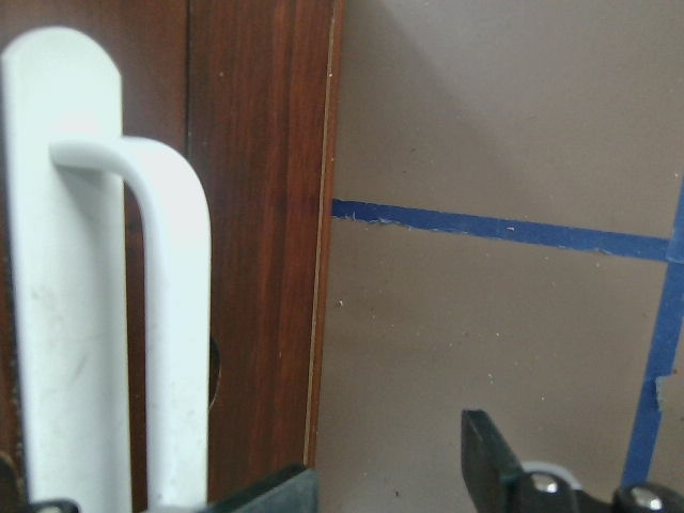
**Which is closest to the camera between the shut drawer located at (257,214) and pixel (426,203)? Tell me briefly.**
The shut drawer located at (257,214), I think.

**Which is closest to the camera between pixel (246,269) and pixel (120,269)? Tell me briefly.**
Pixel (120,269), I think.

**Which is closest to the camera between pixel (374,360) and pixel (142,39)? Tell me briefly.**
Pixel (142,39), I think.

**Now find how far pixel (120,269) is from the shut drawer located at (257,214). (in m) No need to be exact. Tell me briefly.**
I get 0.08 meters.

**Depth of pixel (473,232) from the viewer in m? No need to be exact. Tell me briefly.**
Its depth is about 0.24 meters.

**At what distance from the camera does pixel (481,258) appear in m? No need to be exact. Tell me briefly.**
Estimated at 0.24 meters.

